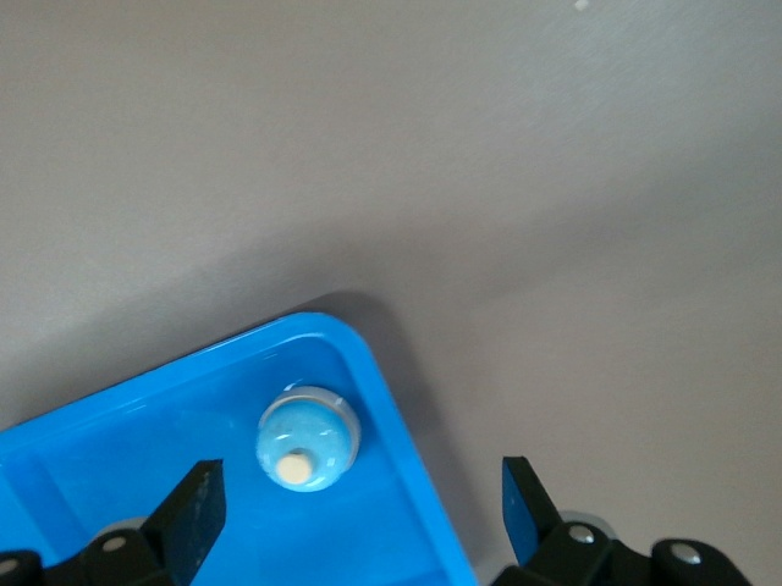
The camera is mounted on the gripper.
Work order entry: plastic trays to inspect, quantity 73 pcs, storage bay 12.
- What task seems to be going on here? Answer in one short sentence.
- A gripper seems to be picking up an item from a tray or placing one in it.
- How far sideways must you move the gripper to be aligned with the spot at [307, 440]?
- 1.5 in left.
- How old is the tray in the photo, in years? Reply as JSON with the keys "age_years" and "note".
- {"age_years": null, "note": "The photo doesn't show how old the tray is."}
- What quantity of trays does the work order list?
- 73 pcs
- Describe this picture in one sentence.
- A small round light-blue object with a pale knob and a grey rim sits in a shiny blue tray on a plain grey surface, with two black gripper fingers at the bottom of the view.
